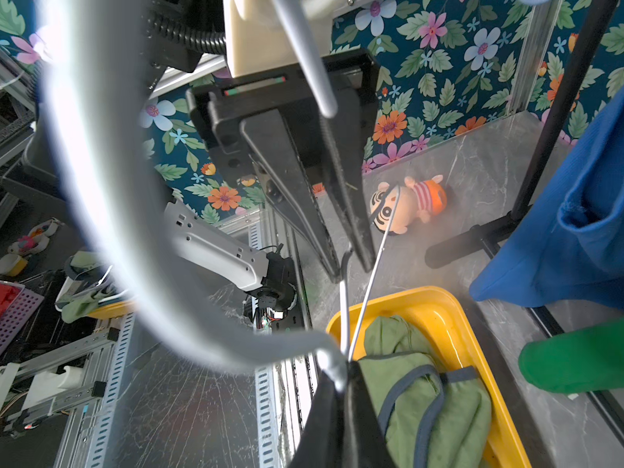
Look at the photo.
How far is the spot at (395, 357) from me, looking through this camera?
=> 0.43 m
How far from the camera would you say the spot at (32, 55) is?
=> 0.49 m
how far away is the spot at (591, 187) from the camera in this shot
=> 0.19 m
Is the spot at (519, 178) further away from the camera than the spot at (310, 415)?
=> yes
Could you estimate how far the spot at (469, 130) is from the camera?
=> 0.75 m
